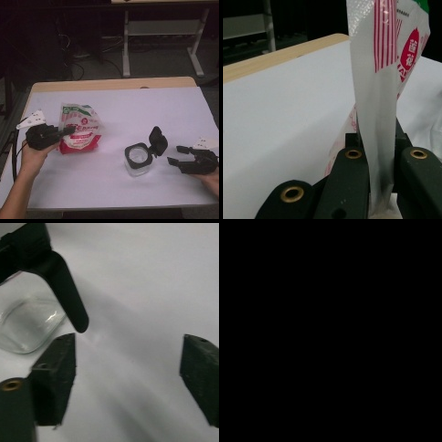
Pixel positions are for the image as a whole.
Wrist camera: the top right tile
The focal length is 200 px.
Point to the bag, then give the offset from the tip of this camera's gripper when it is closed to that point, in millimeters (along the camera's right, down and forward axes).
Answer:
(382,68), offset (-7, -21, -48)

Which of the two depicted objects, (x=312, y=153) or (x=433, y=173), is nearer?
(x=433, y=173)

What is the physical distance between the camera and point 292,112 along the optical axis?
1.091 feet

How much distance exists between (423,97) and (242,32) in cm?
175.7

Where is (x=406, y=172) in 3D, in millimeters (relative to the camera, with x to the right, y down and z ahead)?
(26, 22, 66)

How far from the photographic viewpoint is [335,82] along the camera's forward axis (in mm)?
414

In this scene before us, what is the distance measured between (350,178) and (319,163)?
0.202 m

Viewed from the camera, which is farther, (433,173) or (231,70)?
(231,70)

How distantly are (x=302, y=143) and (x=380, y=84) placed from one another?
23.1cm

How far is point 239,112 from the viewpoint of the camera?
323mm

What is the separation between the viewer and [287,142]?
0.922 feet

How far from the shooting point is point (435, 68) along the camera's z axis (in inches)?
19.81

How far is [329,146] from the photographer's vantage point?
0.280 metres

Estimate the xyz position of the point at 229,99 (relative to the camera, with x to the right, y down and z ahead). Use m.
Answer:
(-0.168, -0.017, 0.347)

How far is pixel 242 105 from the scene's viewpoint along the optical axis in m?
0.336

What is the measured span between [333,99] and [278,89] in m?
0.105

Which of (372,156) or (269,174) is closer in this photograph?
(372,156)

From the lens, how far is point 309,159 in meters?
0.262
